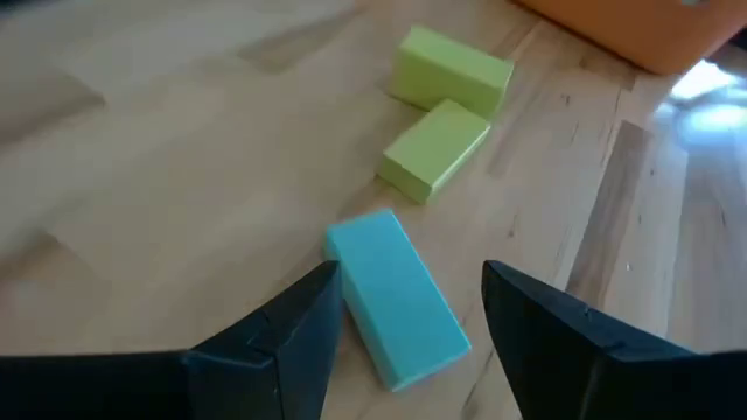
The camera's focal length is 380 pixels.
The breadth of the bar is about 3 cm.
From where the picture was taken, the bar is about 18 cm away.
